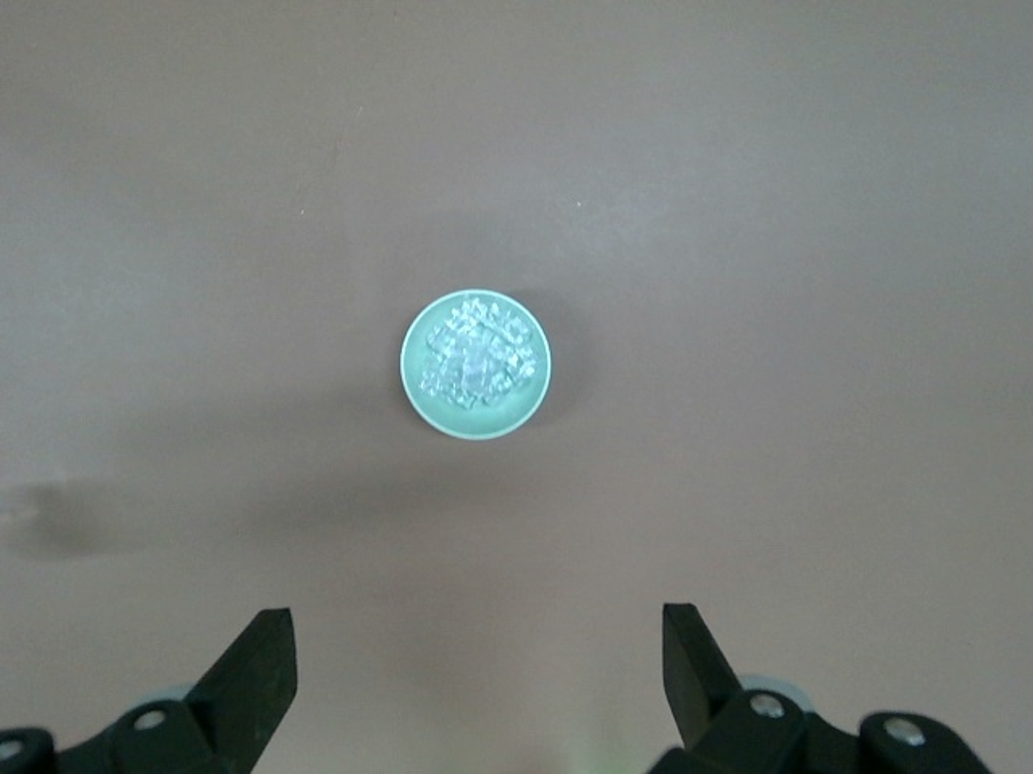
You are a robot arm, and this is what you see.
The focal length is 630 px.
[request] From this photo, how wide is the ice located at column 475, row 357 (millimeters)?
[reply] 106 millimeters wide.
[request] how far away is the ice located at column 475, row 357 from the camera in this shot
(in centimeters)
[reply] 58.5 centimeters.
